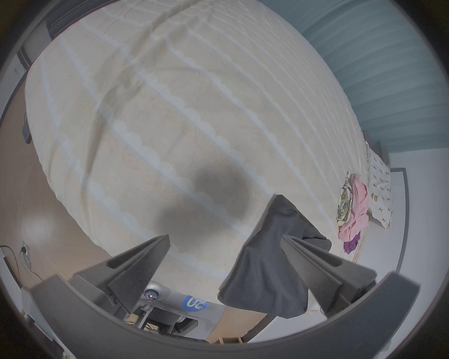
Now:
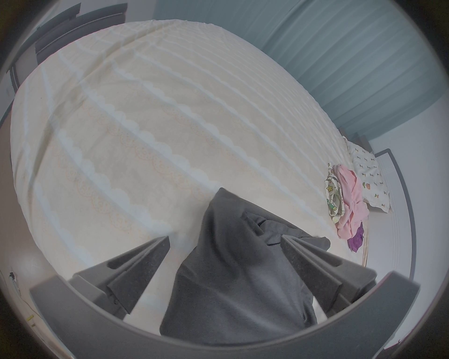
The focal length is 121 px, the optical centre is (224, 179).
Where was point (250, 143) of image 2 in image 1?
[297, 153]
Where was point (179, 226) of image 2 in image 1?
[246, 220]
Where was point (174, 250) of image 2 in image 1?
[240, 237]
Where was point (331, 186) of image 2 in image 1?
[344, 195]
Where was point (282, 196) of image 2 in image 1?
[309, 200]
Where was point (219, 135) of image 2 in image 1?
[277, 145]
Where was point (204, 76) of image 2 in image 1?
[263, 74]
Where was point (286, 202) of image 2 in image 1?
[310, 205]
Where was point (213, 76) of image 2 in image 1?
[270, 74]
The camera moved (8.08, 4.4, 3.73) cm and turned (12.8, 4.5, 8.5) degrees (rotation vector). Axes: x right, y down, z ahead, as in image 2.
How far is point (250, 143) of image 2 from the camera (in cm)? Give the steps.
Same point in image 1: (297, 153)
Lens distortion: too large to triangulate
Depth ≈ 21.2 cm
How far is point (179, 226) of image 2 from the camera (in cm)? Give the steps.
Same point in image 1: (246, 220)
Lens distortion: small
Corrected for the turn = (246, 220) rotated by (-12.8, -4.5, -8.5) degrees = (247, 249)
Disparity in x = 247 − 179 = 68 px
Pixels from centre = 247 − 224 = 23 px
Depth = (focal length × move right − pixels from centre × move ahead) / disparity = (121 × 8.08 − 23 × 3.73) / 68 = (977.68 − 85.79) / 68 = 891.89 / 68 = 13.1 cm
